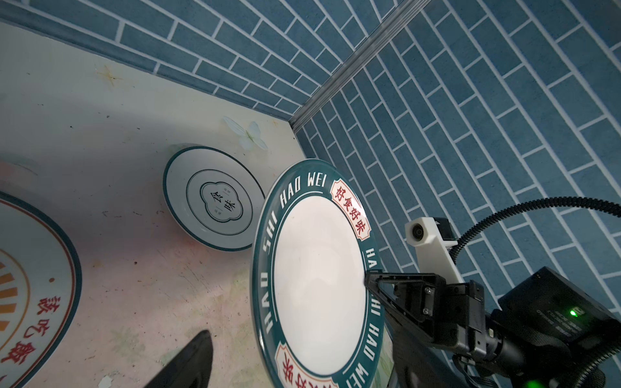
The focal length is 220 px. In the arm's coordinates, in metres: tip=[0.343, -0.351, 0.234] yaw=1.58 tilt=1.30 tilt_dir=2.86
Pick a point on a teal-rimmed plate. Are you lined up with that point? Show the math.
Teal-rimmed plate: pixel (318, 316)
Going straight down, the gripper lands at: (265, 347)
Gap right in the image: about 0.062 m
Gap up in the image: about 0.030 m
Image right, in the arm's axes = (cos(yaw), sin(yaw)) = (cos(1.58), sin(1.58)) = (-0.009, 1.000)
Image up, in the arm's axes = (-sin(yaw), cos(yaw)) = (-1.000, -0.009)
Move = gap right * image right + gap up * image up = 0.062 * (-0.009, 1.000) + 0.030 * (-1.000, -0.009) = (-0.031, 0.062) m
Goal = tip + move = (0.343, -0.351) + (-0.031, 0.062) = (0.312, -0.289) m
Distance to move = sqrt((-0.031)^2 + 0.062^2) = 0.069 m
Lined up (within 0.02 m)? 0.069 >= 0.02, so no
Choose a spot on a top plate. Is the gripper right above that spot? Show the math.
Top plate: pixel (214, 196)
Going straight down, the gripper lands at: (265, 347)
Gap right in the image: about 0.012 m, ignoring height (the point only appears left of the landing spot because of the viewpoint)
Gap up in the image: about 0.237 m
Image right, in the arm's axes = (cos(yaw), sin(yaw)) = (cos(1.58), sin(1.58)) = (-0.009, 1.000)
Image up, in the arm's axes = (-sin(yaw), cos(yaw)) = (-1.000, -0.009)
Move = gap right * image right + gap up * image up = 0.012 * (-0.009, 1.000) + 0.237 * (-1.000, -0.009) = (-0.237, 0.010) m
Goal = tip + move = (0.343, -0.351) + (-0.237, 0.010) = (0.106, -0.341) m
Distance to move = sqrt((-0.237)^2 + 0.010^2) = 0.237 m
Lined up (within 0.02 m)? 0.237 >= 0.02, so no
